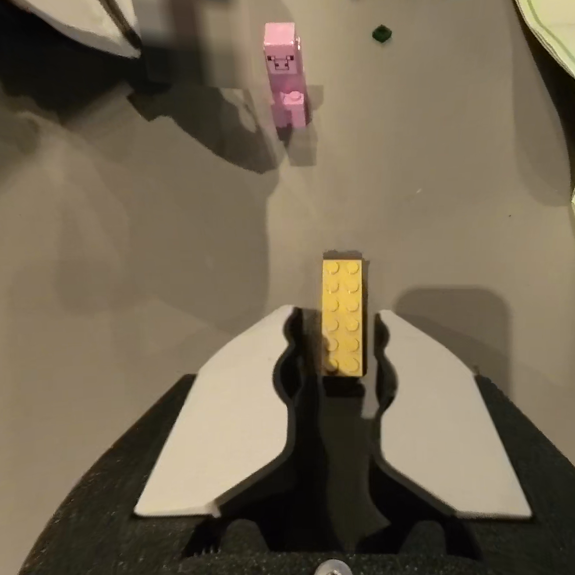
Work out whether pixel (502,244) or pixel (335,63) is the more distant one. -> pixel (335,63)
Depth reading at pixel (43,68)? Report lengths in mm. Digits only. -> 239
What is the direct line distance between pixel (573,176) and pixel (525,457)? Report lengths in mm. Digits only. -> 163
